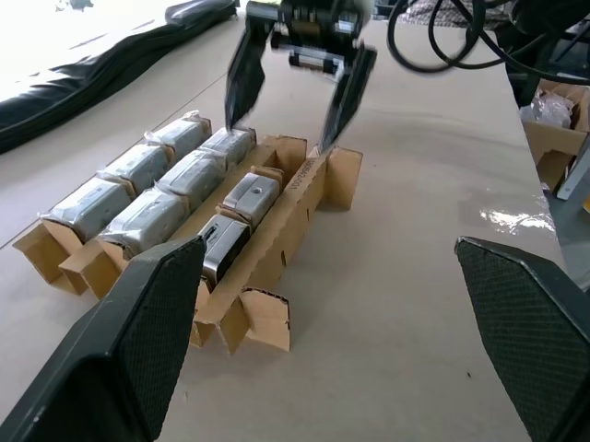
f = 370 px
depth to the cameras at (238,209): 21.9 cm.
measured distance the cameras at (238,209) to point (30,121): 29.1 cm.
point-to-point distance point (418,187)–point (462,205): 3.8 cm.
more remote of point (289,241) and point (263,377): Point (289,241).
